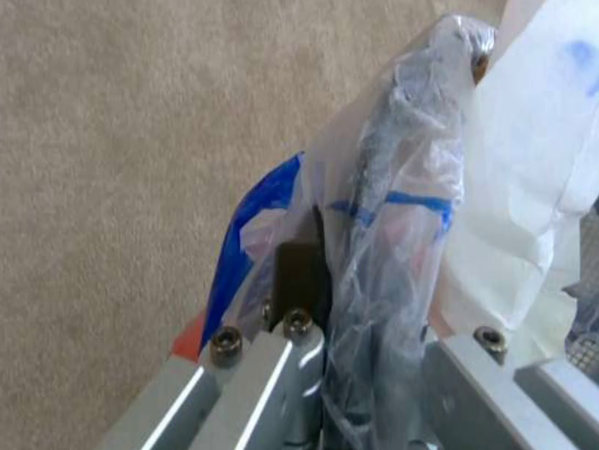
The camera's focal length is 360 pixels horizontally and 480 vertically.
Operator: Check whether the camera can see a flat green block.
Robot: no
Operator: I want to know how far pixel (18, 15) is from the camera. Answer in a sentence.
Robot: The picture puts pixel (18, 15) at a depth of 15.5 inches.
